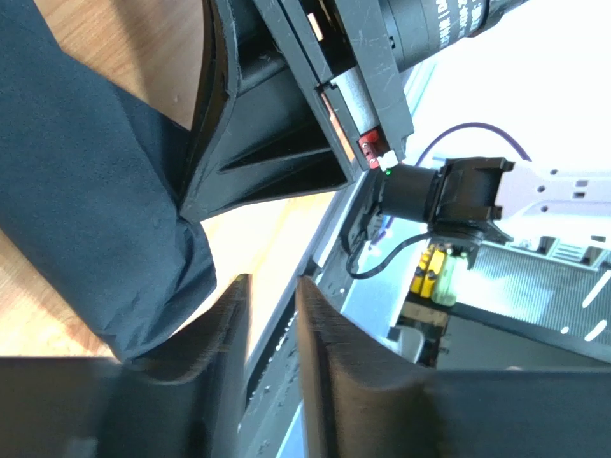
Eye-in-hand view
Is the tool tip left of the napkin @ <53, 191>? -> No
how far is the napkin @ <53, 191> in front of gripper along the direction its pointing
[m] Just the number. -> 0.019
